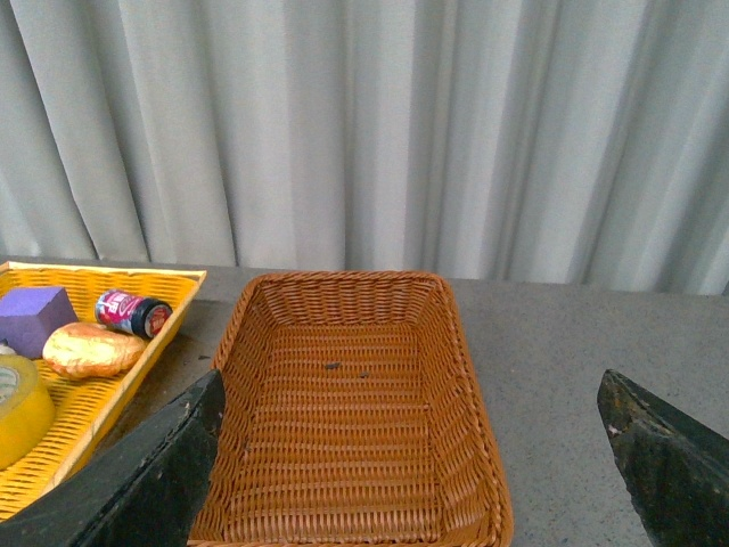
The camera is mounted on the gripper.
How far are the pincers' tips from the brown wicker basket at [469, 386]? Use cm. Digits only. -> 31.8
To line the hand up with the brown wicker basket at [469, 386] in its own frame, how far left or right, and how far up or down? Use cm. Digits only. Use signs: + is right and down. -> (8.3, 21.2)
